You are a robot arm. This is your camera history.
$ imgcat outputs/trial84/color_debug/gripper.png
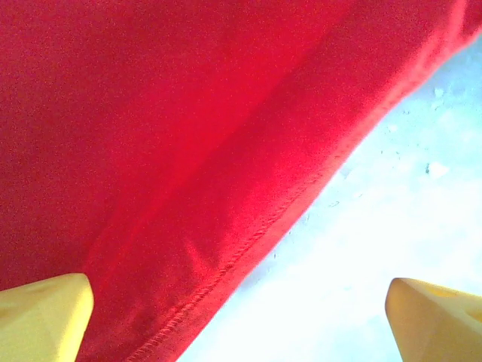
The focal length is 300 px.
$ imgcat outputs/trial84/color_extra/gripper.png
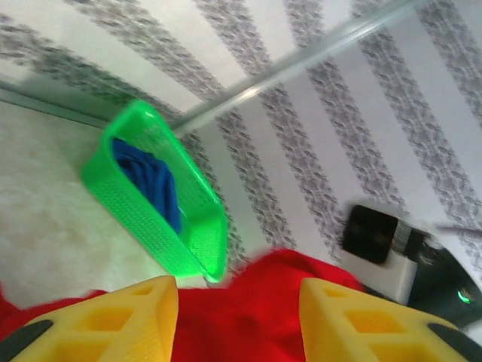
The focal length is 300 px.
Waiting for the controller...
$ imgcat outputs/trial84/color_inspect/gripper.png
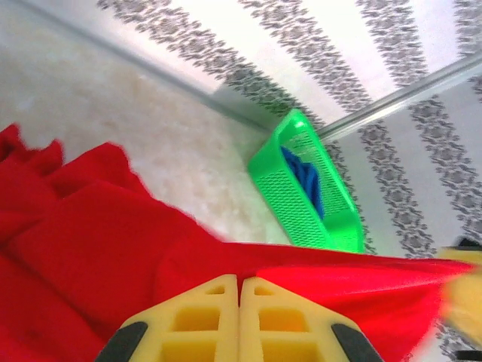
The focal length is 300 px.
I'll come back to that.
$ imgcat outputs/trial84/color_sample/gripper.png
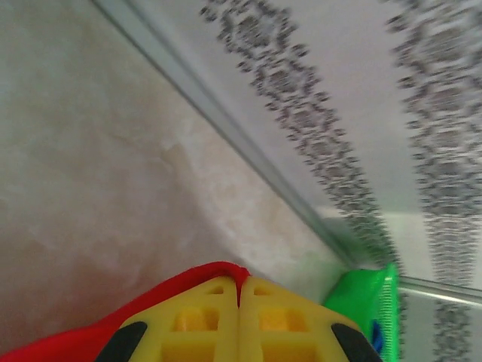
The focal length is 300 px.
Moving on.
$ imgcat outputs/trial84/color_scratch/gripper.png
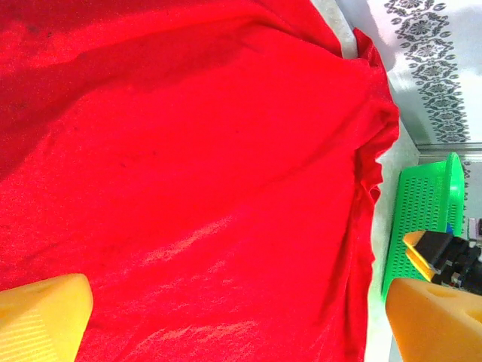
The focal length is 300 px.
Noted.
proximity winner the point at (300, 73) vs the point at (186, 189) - The point at (186, 189)
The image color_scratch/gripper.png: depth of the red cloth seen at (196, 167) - 23.6 centimetres
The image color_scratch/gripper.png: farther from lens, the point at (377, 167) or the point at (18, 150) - The point at (377, 167)
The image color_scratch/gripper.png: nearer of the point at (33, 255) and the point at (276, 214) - The point at (33, 255)
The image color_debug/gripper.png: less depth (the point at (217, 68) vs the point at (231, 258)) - The point at (231, 258)
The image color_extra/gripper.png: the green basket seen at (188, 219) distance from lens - 78.0 centimetres
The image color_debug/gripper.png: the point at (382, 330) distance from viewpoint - 18.0 centimetres
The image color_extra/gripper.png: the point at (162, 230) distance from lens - 51.6 centimetres
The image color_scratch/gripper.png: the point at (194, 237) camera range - 23.9 centimetres
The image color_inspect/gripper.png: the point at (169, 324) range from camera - 6.5 centimetres
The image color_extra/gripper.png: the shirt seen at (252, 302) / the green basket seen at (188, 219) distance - 65.8 centimetres
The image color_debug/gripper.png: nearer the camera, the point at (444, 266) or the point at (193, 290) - The point at (193, 290)
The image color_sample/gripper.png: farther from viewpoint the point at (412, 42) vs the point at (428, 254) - The point at (428, 254)
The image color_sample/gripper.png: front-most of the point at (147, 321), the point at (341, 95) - The point at (147, 321)
